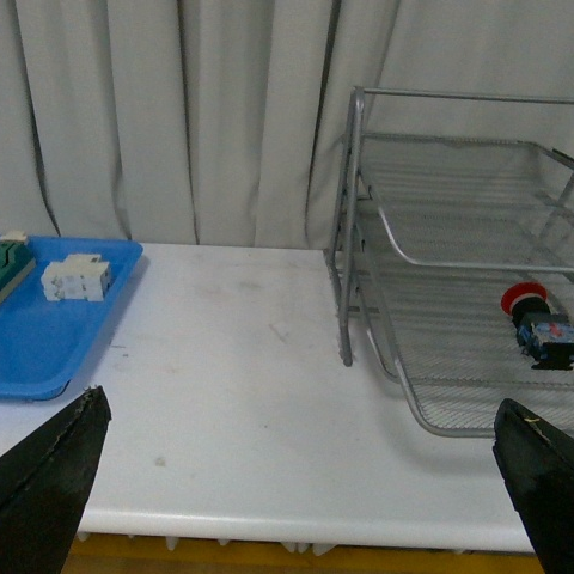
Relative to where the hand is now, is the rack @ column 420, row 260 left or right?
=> right
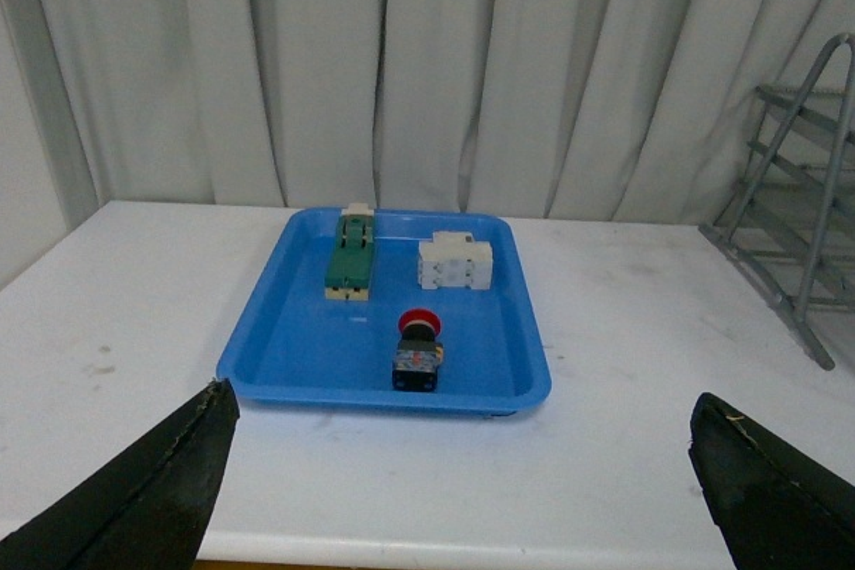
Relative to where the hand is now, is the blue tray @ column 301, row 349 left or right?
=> left
